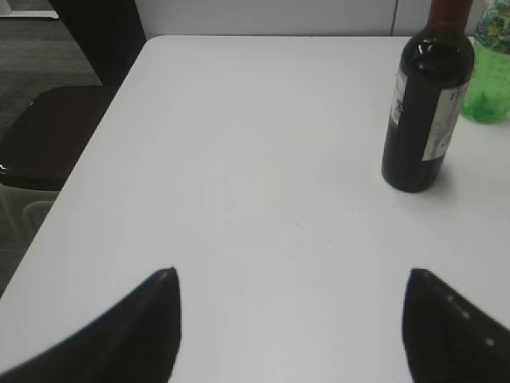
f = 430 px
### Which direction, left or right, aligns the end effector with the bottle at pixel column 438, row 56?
right

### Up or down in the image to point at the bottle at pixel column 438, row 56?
up

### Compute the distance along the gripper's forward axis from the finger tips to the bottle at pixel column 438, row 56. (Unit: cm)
about 24.5 cm

